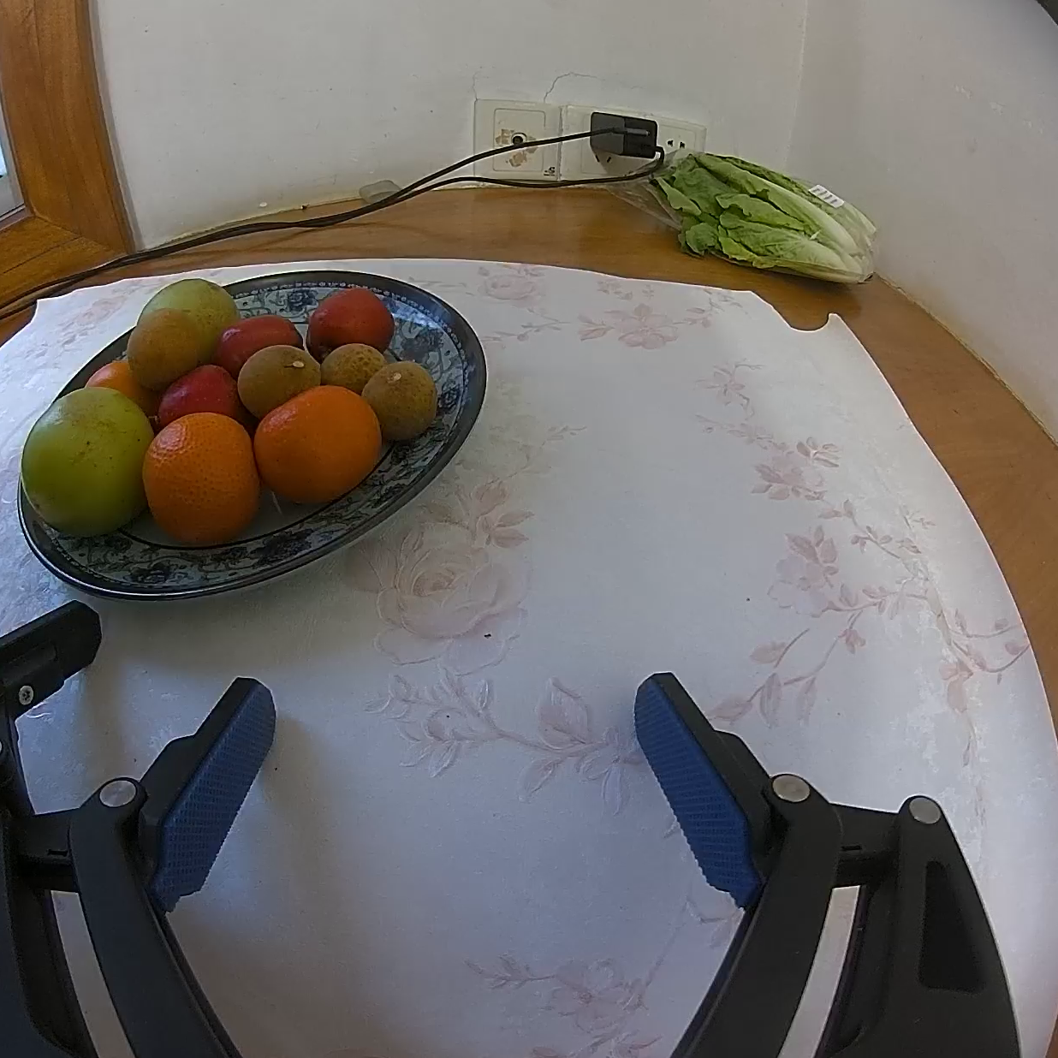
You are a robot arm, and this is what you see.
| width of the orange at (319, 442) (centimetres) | 4 |
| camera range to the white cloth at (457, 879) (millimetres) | 95 |
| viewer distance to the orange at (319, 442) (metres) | 0.13 |
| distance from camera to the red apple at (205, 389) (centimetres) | 15 |
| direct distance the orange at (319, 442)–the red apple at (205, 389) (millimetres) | 52 |
